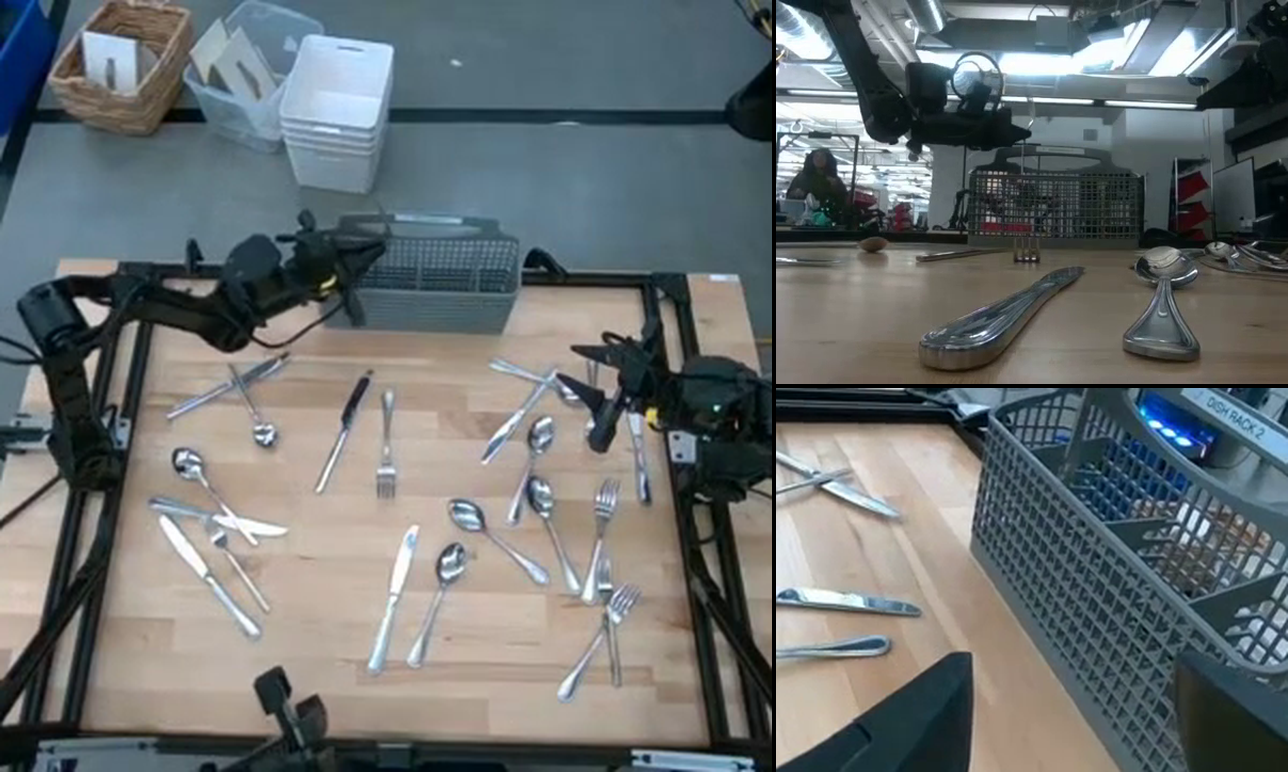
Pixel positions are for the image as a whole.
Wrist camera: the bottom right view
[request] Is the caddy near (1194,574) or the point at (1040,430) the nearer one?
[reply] caddy near (1194,574)
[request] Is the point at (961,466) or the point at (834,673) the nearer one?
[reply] point at (834,673)
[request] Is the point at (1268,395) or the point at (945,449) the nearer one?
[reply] point at (945,449)
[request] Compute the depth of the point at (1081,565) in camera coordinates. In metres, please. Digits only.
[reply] 0.349
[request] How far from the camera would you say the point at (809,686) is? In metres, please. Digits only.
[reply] 0.350
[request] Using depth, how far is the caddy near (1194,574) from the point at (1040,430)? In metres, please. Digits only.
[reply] 0.212
